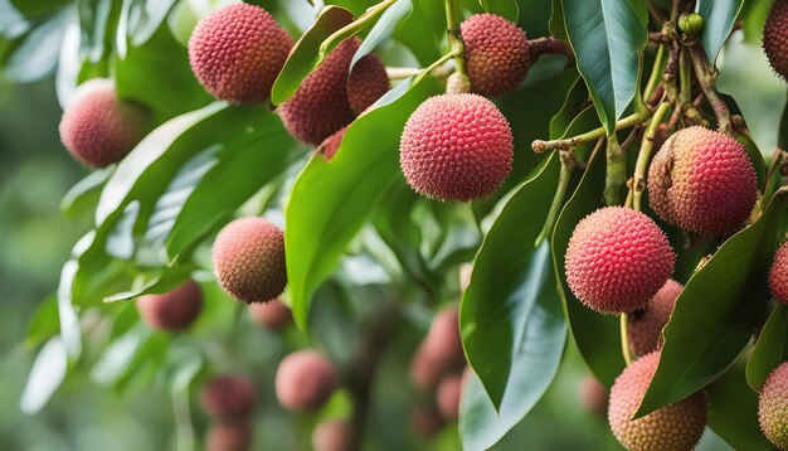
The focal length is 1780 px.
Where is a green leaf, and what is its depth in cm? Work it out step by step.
Location: (343, 197)
Edges: (295, 318), (421, 83)
Span in pixels = sqrt((421 - 295)**2 + (318 - 83)**2) = 267 px
Physical span ~ 8.5 cm
Distance from the camera = focal length * physical span / span in pixels = 1780 * 8.5 / 267 = 56.7 cm
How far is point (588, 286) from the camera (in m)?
0.499
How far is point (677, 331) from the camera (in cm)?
49.7
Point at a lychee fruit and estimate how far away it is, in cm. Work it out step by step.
Location: (456, 148)
Edges: (399, 161), (511, 135)
Span in pixels = sqrt((511 - 399)**2 + (161 - 135)**2) = 115 px
Physical span ~ 3.3 cm
Distance from the camera = focal length * physical span / span in pixels = 1780 * 3.3 / 115 = 51.1 cm
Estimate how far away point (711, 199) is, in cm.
49.6
